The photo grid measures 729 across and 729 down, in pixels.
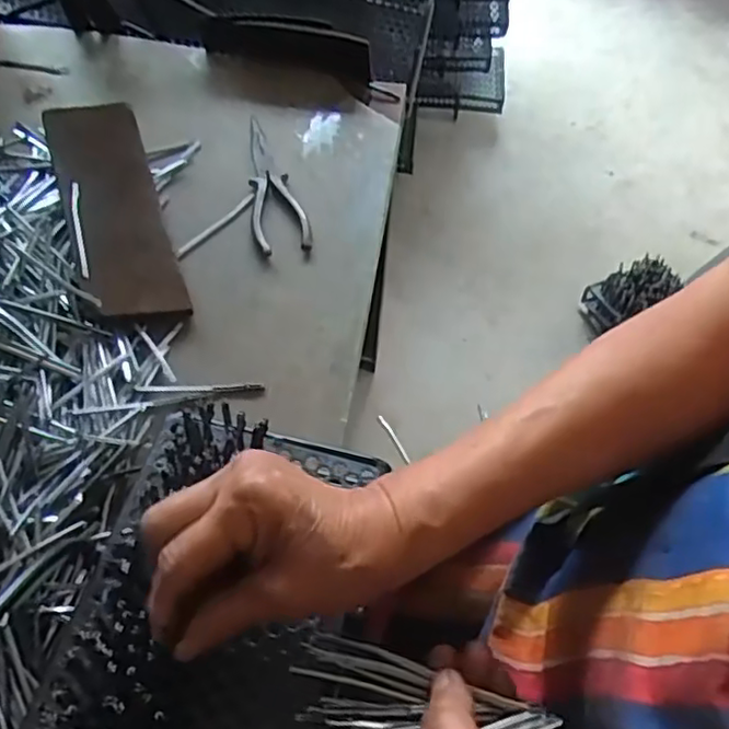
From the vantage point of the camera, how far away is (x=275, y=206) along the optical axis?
0.657 metres

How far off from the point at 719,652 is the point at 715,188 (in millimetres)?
1347

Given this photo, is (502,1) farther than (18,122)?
Yes

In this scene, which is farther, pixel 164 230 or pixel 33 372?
pixel 164 230

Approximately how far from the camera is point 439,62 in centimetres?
138.2

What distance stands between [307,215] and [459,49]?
896mm

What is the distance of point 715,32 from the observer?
1.686 m

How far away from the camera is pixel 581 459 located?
0.332 meters

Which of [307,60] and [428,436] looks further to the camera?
[428,436]

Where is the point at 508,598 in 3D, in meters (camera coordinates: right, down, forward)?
(0.084, 0.137, 0.411)

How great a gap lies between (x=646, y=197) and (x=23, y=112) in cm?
114.1

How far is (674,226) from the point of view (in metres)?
1.355

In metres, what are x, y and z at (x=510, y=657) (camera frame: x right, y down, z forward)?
(0.083, 0.167, 0.400)

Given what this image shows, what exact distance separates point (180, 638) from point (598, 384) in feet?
0.737

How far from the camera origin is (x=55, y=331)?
565mm

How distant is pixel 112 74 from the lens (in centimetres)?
76.2

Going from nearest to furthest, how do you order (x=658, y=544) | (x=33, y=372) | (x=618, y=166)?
(x=658, y=544) → (x=33, y=372) → (x=618, y=166)

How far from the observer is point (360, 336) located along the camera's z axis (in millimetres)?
579

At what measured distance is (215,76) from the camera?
2.525ft

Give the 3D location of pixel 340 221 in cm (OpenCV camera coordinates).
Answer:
(-2.2, -13.2, 64.7)

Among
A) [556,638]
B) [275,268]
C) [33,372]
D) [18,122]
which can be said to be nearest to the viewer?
[556,638]

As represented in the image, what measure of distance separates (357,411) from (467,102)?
2.448 ft

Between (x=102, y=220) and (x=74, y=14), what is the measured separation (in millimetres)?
317
